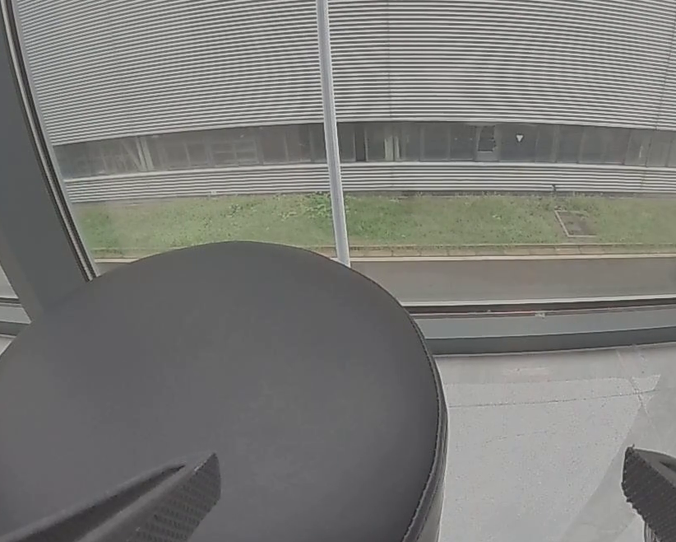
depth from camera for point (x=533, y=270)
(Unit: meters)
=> It's 0.779 meters away.
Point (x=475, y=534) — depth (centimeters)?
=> That's 52.9 centimeters.
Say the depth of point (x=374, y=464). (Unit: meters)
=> Roughly 0.204 meters.
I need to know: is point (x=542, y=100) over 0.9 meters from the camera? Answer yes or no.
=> no
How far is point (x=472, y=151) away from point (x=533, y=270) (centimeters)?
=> Close to 28.3 centimeters.
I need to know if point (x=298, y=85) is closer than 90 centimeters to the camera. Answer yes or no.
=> yes
